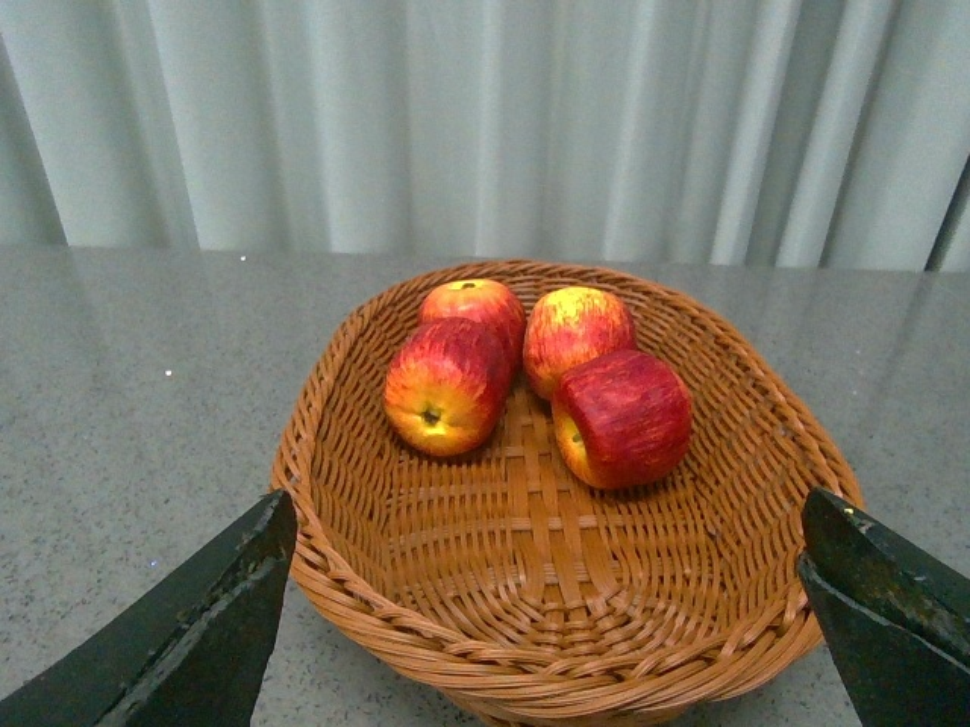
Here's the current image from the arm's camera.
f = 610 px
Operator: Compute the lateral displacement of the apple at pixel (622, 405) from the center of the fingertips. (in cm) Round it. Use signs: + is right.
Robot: 6
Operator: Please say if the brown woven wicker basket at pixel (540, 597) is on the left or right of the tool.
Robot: right
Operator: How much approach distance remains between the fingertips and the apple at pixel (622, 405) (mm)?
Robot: 160
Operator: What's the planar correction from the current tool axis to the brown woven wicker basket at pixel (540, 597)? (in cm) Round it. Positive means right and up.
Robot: (2, -14)
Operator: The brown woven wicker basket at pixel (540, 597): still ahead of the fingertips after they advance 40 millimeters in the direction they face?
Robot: yes
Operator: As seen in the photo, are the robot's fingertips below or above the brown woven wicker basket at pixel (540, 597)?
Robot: above
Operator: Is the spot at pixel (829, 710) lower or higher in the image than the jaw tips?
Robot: lower
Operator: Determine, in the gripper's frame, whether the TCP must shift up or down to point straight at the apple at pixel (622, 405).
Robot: down
